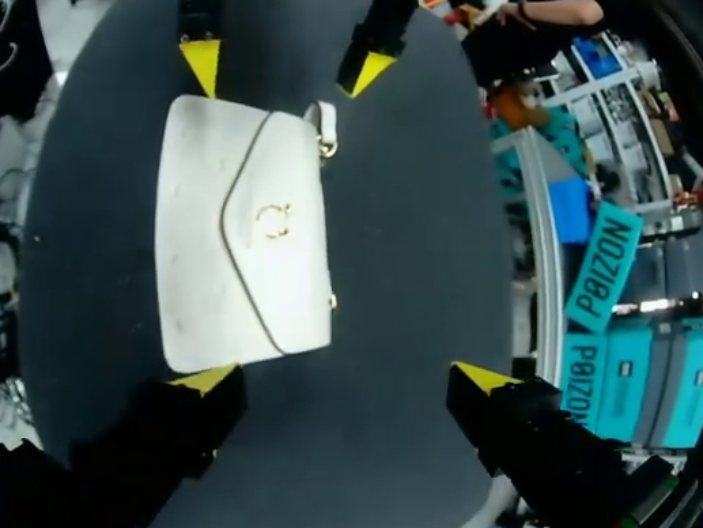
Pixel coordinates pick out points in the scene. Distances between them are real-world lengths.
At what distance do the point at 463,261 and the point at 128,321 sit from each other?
413 mm

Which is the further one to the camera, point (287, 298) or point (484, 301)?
point (484, 301)

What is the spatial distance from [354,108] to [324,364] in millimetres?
299

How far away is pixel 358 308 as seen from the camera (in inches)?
11.78

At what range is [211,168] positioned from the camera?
179mm

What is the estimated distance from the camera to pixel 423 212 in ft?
1.200

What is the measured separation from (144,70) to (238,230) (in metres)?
0.225

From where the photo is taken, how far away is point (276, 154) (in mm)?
208

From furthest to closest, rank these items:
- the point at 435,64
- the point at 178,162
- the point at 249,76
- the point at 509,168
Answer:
the point at 509,168
the point at 435,64
the point at 249,76
the point at 178,162

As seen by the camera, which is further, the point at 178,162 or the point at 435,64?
the point at 435,64

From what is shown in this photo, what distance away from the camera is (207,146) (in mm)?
177

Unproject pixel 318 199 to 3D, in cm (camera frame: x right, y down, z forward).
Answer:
(-2.7, -5.4, 23.5)

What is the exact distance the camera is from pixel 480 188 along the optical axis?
0.455m

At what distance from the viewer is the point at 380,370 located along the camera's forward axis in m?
0.306

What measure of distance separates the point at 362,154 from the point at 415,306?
193mm

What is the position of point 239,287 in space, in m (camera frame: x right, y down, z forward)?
(-0.076, 0.016, 0.187)

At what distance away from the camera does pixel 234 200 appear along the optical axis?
18.6cm

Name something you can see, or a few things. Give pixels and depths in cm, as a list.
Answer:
- bag (242,249): 18.8 cm
